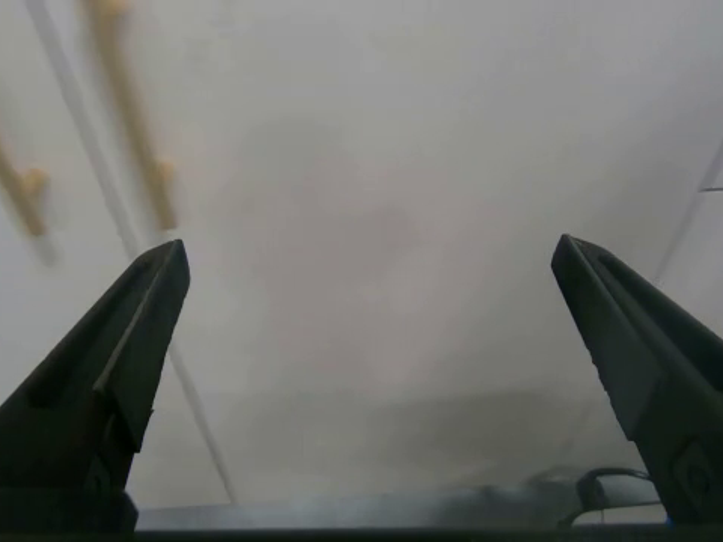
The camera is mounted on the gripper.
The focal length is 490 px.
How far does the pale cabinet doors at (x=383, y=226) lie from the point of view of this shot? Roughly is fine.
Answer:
33 cm.
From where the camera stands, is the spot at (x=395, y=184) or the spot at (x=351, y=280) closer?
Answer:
The spot at (x=395, y=184).
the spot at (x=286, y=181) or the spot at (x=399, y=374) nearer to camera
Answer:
The spot at (x=286, y=181).
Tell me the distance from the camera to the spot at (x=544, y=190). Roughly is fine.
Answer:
33 cm.
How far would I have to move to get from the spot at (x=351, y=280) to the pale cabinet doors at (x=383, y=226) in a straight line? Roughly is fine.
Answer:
5 cm.
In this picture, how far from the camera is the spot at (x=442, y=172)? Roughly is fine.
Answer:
31 cm.
